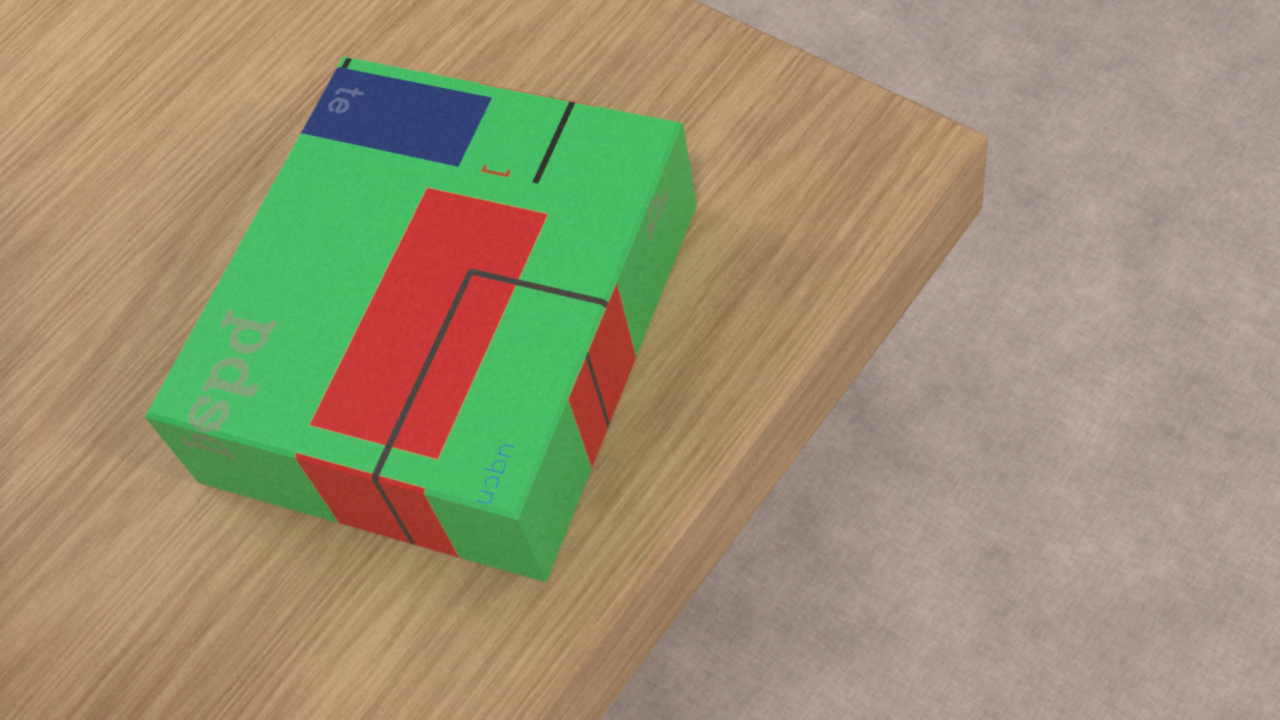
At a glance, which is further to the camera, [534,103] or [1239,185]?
[1239,185]

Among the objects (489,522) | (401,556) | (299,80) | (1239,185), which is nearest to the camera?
(489,522)

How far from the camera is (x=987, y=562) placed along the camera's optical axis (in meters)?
1.262

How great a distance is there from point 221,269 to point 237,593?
7.4cm

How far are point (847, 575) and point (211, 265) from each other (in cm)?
98.3

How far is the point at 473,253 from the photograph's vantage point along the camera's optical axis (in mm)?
298

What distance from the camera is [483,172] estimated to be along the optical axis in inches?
12.10

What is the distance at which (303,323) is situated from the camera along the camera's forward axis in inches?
11.61

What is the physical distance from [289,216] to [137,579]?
0.074m

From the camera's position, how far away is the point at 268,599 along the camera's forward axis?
0.981 ft

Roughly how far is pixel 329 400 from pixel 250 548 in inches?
1.53

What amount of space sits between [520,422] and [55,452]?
0.343ft

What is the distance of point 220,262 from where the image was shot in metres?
0.340

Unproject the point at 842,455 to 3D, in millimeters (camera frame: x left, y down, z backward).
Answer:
(-165, 78, -1325)

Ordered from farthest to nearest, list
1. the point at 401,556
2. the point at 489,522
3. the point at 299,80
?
1. the point at 299,80
2. the point at 401,556
3. the point at 489,522

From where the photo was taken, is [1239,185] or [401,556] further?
[1239,185]

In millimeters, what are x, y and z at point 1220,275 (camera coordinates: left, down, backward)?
(-486, -71, -1365)

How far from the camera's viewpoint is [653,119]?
30.8cm

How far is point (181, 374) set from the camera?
0.960 ft

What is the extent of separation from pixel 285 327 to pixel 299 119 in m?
0.079

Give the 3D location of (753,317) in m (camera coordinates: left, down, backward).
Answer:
(-0.022, -0.008, -0.317)

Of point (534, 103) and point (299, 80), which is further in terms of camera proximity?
point (299, 80)

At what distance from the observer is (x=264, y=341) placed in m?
0.294
